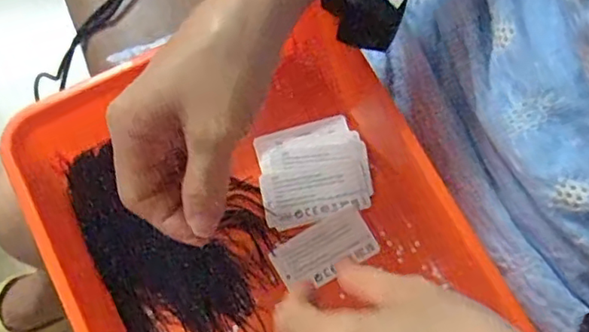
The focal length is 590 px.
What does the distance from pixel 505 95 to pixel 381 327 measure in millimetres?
175

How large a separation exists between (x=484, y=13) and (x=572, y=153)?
120mm

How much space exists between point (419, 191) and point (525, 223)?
0.068 m

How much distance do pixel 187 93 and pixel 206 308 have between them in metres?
0.165

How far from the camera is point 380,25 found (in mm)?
306

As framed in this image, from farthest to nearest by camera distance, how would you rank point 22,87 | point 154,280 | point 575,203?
1. point 22,87
2. point 154,280
3. point 575,203

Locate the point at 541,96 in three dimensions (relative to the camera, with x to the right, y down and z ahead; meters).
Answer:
(0.140, -0.040, 0.334)

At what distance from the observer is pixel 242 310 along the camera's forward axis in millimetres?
374

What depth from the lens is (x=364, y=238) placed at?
15.07 inches

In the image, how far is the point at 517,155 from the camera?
34.1 centimetres

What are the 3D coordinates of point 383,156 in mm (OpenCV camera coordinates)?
(59, -6, 394)

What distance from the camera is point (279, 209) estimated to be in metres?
0.384

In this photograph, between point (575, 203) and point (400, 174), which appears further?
point (400, 174)

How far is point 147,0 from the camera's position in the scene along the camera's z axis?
1.741 ft

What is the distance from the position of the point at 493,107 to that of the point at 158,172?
0.682ft

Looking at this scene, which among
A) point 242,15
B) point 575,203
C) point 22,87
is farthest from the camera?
point 22,87

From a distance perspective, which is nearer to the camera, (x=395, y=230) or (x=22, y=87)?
(x=395, y=230)

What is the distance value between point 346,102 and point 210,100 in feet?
0.500

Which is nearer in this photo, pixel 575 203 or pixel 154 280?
pixel 575 203

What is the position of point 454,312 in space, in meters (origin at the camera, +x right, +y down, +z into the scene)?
(0.069, 0.063, 0.255)

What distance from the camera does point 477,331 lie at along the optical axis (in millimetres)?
246

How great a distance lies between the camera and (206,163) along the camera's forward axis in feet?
0.892

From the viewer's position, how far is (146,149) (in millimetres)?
276
